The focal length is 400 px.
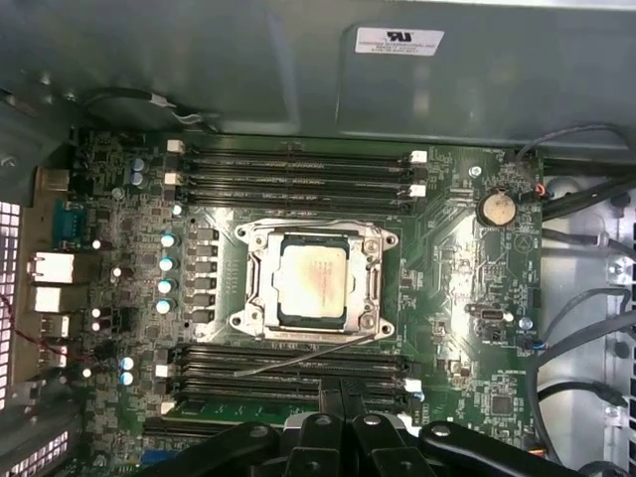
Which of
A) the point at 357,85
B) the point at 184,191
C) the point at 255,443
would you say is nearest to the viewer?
the point at 255,443

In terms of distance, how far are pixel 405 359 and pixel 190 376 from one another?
5.35 inches

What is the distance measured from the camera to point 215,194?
25.3cm

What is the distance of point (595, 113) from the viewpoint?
0.642ft

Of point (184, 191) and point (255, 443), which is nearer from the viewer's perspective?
point (255, 443)

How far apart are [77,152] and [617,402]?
38.5cm

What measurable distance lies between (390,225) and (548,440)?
0.531 ft

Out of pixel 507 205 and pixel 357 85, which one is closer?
pixel 357 85

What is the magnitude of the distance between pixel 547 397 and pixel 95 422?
11.64 inches

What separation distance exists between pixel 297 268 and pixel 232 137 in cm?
9.6

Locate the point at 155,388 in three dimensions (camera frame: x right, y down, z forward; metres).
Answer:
(-0.096, 0.086, 0.233)

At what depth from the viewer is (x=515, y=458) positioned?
9.6 cm

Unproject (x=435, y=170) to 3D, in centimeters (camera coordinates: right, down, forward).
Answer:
(7.7, -4.8, 25.4)

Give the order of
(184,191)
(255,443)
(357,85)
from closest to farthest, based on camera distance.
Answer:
(255,443)
(357,85)
(184,191)

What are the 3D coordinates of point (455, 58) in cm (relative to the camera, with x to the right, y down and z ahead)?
(5.5, -7.3, 15.3)

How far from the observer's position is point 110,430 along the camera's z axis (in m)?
0.250

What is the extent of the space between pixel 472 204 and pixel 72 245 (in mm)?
259

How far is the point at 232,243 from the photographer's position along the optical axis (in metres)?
0.253

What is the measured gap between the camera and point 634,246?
0.255m

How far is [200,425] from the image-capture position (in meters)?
0.238

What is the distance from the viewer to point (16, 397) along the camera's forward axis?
0.219 metres

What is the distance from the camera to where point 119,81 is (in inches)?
7.56

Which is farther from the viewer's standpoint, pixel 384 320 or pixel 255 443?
pixel 384 320
